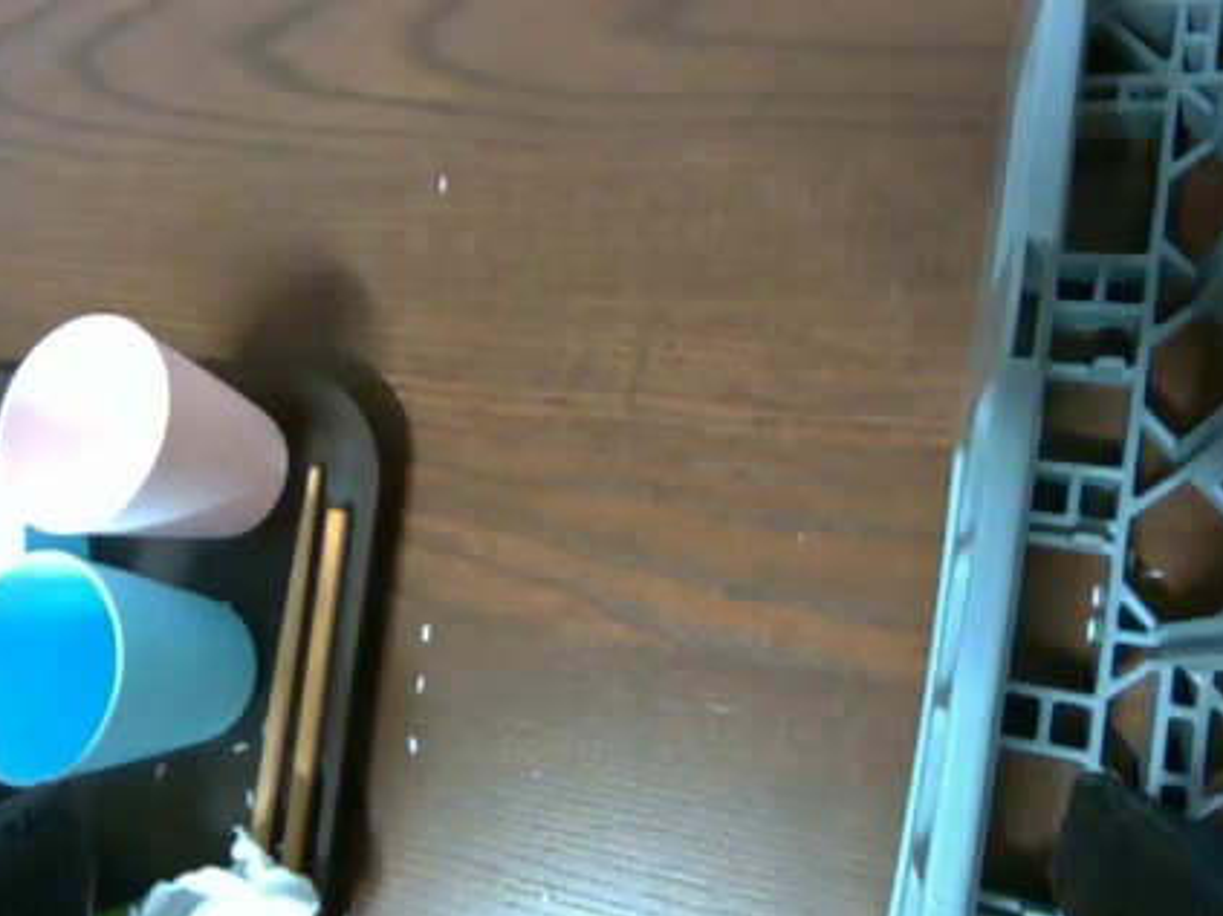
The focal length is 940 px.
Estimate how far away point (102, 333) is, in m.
0.325
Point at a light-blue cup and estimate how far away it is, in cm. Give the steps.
Position in the image: (131, 668)
Edge pixels: (75, 558), (121, 761)
Size in the image = √((121 − 75)² + (761 − 558)²) = 208 px
Actual size ≈ 7.0 cm
Depth = focal length × actual size ÷ size in the image = 940 × 7.0 ÷ 208 = 31.6 cm
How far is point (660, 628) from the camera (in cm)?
33.0
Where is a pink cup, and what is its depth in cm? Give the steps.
Position in the image: (143, 452)
Edge pixels: (141, 532), (145, 329)
Size in the image = √((145 − 141)² + (532 − 329)²) = 203 px
Actual size ≈ 7.0 cm
Depth = focal length × actual size ÷ size in the image = 940 × 7.0 ÷ 203 = 32.4 cm
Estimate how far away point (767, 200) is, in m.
0.344
